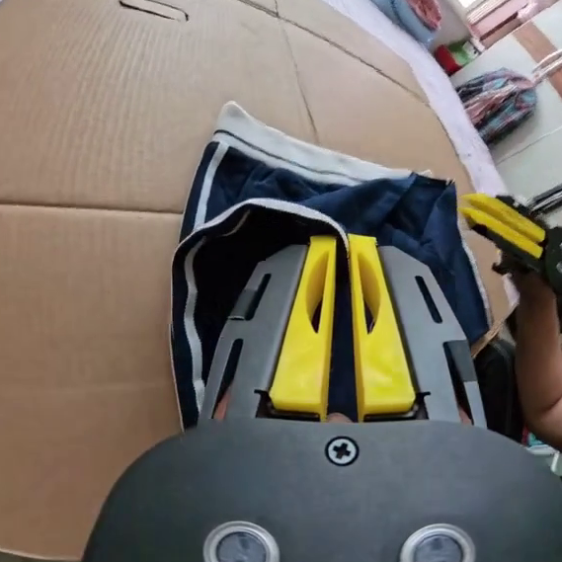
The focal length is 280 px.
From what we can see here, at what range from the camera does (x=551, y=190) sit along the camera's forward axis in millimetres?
2180

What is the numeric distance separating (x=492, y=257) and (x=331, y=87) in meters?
1.048

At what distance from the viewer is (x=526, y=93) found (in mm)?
2088

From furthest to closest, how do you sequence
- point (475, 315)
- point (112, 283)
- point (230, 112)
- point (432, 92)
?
point (432, 92), point (475, 315), point (230, 112), point (112, 283)

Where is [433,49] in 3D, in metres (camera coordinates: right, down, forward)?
(2.296, -3.631, 2.952)

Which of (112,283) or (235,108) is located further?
(235,108)

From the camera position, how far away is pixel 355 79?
0.834 metres

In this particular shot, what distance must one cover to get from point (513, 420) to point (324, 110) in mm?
1227

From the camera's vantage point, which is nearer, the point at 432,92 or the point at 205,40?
the point at 205,40

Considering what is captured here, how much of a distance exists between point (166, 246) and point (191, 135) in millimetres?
204

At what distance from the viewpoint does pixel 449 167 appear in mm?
1097

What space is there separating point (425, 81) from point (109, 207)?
2246mm

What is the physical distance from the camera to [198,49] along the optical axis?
18.82 inches

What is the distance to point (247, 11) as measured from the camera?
614 mm

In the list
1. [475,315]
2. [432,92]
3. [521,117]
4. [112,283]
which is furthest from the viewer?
[521,117]

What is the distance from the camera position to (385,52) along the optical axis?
1166mm

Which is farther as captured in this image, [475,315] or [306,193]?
[475,315]

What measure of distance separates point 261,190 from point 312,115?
34.2 cm

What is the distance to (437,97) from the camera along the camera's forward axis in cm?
155.6

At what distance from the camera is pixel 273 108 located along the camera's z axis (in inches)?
21.66

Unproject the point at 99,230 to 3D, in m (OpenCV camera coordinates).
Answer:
(-0.239, -0.055, 0.323)

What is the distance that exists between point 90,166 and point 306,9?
3.817 feet

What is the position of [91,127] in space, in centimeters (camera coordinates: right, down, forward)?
(-30.1, -21.2, 33.3)
